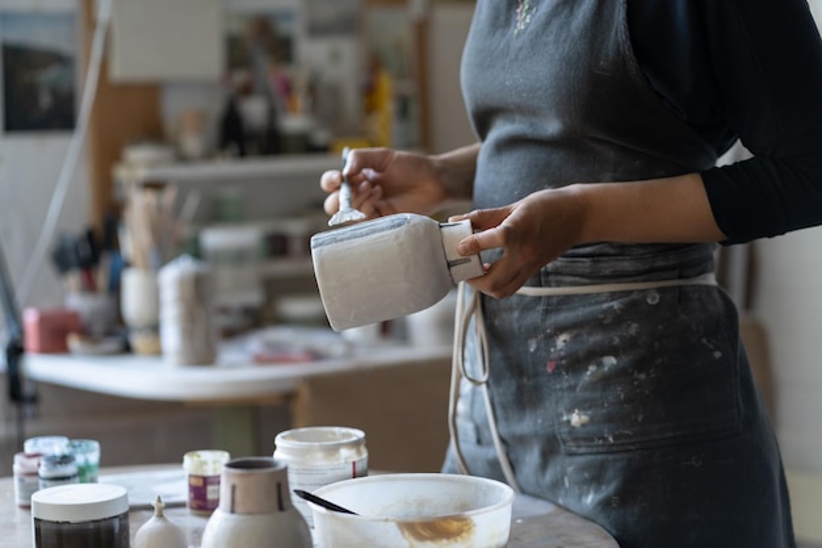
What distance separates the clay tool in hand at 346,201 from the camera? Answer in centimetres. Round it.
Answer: 193 centimeters
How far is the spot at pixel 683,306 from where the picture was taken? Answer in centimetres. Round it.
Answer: 181 centimeters
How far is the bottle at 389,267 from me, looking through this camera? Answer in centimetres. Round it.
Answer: 168 centimeters
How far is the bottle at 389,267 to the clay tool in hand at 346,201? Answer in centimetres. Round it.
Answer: 27 centimeters
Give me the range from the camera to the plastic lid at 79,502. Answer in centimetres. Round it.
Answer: 167 centimeters
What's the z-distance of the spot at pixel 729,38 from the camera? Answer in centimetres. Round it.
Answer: 171 centimeters
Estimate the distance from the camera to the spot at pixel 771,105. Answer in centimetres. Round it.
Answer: 171 centimeters
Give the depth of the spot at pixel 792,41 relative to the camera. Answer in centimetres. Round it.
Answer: 170 centimeters
